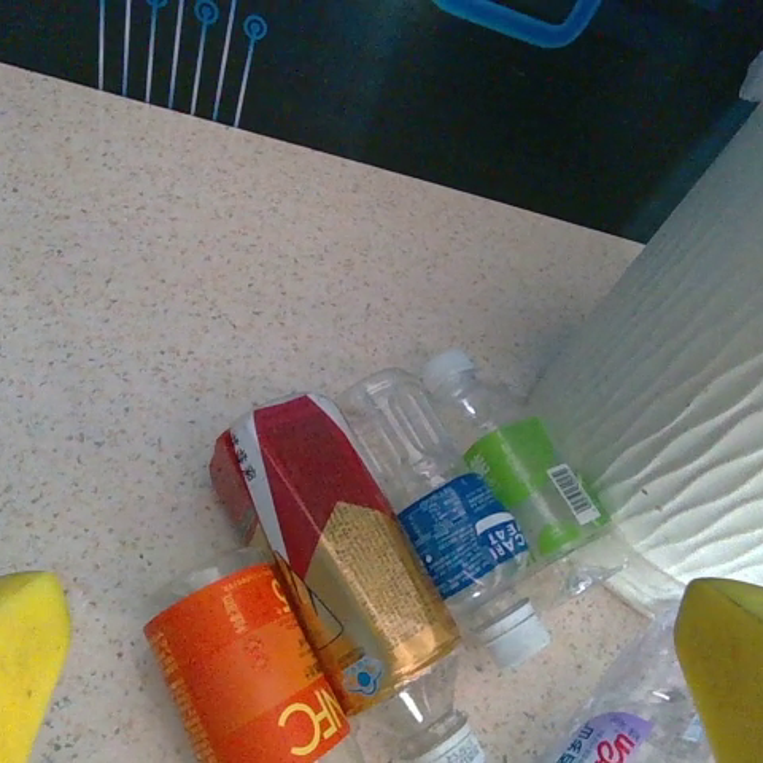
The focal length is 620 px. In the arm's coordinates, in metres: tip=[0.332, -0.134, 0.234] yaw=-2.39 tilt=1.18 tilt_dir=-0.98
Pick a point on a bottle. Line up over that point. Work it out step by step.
Bottle: pixel (466, 539)
Where the gripper would land: below the picture
Error right in the picture ≈ 0.111 m
Error up in the picture ≈ 0.096 m
Picture right, in the arm's axes = (cos(yaw), sin(yaw)) = (cos(-2.39), sin(-2.39)) = (-0.731, -0.683)
Picture up, in the arm's axes = (-sin(yaw), cos(yaw)) = (0.683, -0.731)
Move = error right × picture right + error up × picture up = 0.111 × (-0.731, -0.683) + 0.096 × (0.683, -0.731) = (-0.016, -0.146) m
Target = tip + move = (0.332, -0.134) + (-0.016, -0.146) = (0.316, -0.280) m
Length of the move = √((-0.016)² + (-0.146)²) = 0.147 m
Lined up already (within 0.02 m)? 0.147 ≥ 0.02, so no
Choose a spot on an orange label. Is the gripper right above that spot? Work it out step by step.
Orange label: pixel (251, 690)
Where the gripper would land: below the picture
Error right in the picture ≈ 0.015 m
Error up in the picture ≈ 0.022 m
Picture right, in the arm's axes = (cos(yaw), sin(yaw)) = (cos(-2.39), sin(-2.39)) = (-0.731, -0.683)
Picture up, in the arm's axes = (-sin(yaw), cos(yaw)) = (0.683, -0.731)
Move = error right × picture right + error up × picture up = 0.015 × (-0.731, -0.683) + 0.022 × (0.683, -0.731) = (0.004, -0.026) m
Target = tip + move = (0.332, -0.134) + (0.004, -0.026) = (0.336, -0.160) m
Length of the move = √(0.004² + (-0.026)²) = 0.026 m
Lined up (within 0.02 m)? 0.026 ≥ 0.02, so no
